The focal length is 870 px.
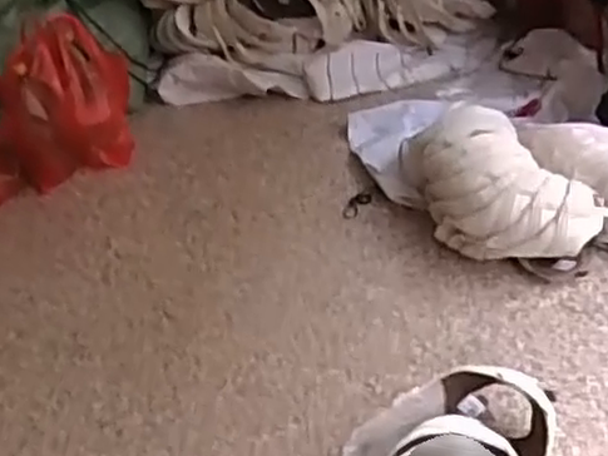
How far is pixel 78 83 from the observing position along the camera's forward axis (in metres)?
1.627

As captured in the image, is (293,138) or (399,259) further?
(293,138)

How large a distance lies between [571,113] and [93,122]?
88.1cm

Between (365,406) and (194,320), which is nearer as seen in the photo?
(365,406)

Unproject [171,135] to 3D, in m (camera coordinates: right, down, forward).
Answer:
(-0.266, -0.185, 1.732)

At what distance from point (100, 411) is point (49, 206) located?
57.1 centimetres

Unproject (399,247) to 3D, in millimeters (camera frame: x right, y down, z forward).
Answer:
(148, 30, 1351)

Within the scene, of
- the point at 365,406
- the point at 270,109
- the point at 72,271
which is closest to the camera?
the point at 365,406

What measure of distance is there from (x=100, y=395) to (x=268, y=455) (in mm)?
268

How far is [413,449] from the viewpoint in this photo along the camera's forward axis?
93.1 cm

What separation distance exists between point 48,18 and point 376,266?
87.1 centimetres

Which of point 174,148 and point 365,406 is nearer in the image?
point 365,406

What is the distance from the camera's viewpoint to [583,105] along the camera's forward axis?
60.62 inches

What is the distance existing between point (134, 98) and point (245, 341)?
0.797 meters

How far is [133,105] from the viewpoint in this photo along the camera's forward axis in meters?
1.806

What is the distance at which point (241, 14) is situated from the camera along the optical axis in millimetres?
1887

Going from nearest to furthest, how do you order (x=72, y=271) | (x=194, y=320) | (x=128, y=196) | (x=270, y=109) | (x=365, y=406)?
(x=365, y=406) → (x=194, y=320) → (x=72, y=271) → (x=128, y=196) → (x=270, y=109)

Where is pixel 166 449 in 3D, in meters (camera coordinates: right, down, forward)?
(-0.173, 0.277, 1.083)

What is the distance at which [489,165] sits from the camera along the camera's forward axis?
1.209m

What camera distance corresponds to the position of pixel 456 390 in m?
0.985

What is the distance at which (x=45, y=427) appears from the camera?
114.6 cm

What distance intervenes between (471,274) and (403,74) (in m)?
0.663

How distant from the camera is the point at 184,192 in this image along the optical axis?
158.4 centimetres
